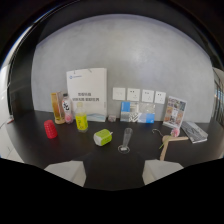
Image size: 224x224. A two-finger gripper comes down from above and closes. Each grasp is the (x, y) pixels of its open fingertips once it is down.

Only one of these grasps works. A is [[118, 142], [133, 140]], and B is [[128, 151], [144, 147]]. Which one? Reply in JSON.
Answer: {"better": "A", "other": "finger_hits_object"}

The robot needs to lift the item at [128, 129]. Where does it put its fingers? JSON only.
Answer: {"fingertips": [[121, 140], [131, 142]]}

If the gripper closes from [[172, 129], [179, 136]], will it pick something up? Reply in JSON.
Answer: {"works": true}

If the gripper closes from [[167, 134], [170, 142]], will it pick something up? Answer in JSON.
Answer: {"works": true}

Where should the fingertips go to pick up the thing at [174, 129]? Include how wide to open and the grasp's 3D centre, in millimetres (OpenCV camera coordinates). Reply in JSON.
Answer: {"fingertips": [[166, 135], [171, 141]], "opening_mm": 64, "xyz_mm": [328, 149, 408]}

